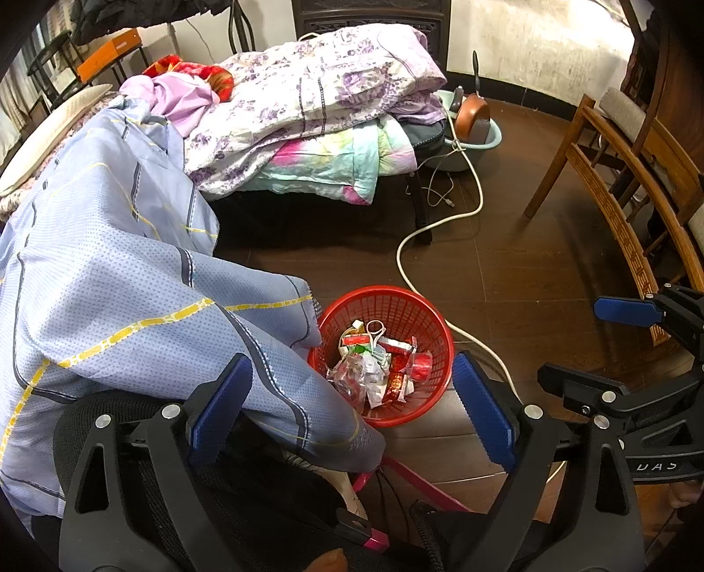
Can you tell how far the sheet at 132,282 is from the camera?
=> 3.6 in, roughly.
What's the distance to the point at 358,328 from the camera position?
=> It's about 18.4 in away.
